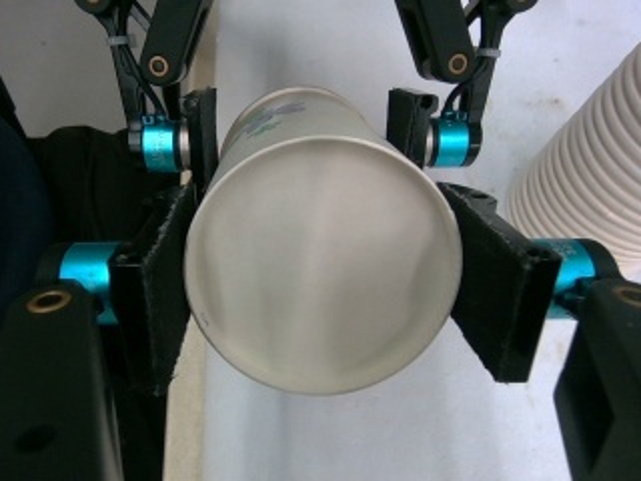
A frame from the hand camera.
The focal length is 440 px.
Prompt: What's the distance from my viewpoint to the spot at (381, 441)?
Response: 18 centimeters

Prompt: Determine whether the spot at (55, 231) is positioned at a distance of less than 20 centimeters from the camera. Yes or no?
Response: No

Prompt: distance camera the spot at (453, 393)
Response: 20 centimeters

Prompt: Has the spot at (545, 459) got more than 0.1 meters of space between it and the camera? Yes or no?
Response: Yes

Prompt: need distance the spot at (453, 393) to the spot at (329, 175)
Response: 15 centimeters

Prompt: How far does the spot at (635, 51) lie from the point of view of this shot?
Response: 17 centimeters

